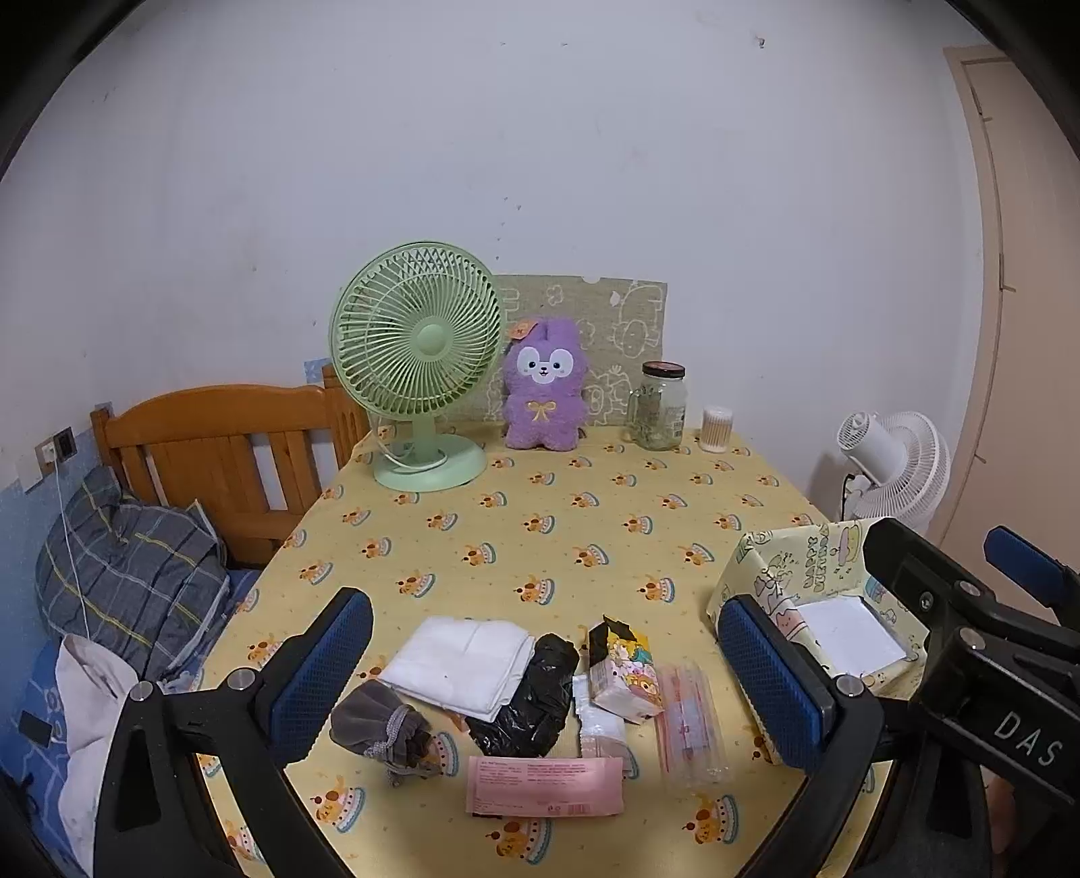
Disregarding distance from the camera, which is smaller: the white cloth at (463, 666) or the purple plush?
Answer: The white cloth
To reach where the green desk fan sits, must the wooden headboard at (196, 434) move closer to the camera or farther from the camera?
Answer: Closer
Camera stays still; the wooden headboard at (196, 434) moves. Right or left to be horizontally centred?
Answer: Right
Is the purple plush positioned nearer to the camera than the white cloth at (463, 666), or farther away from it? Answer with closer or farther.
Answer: Farther
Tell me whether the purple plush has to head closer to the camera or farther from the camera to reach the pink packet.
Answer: Closer
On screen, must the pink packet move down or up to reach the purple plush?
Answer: Up
